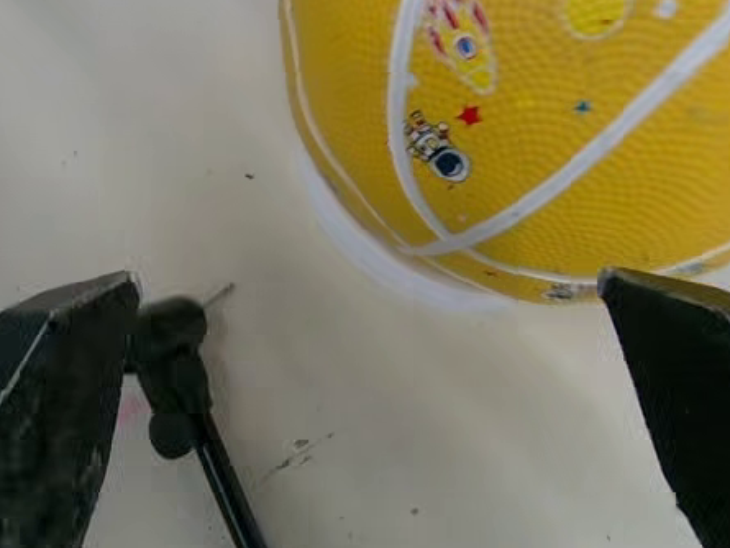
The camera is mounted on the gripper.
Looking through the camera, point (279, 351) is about 20.7 centimeters away.
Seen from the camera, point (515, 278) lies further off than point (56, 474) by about 11.3 centimeters.
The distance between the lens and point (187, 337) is 17.7 centimeters.
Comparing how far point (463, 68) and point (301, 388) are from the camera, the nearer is point (463, 68).
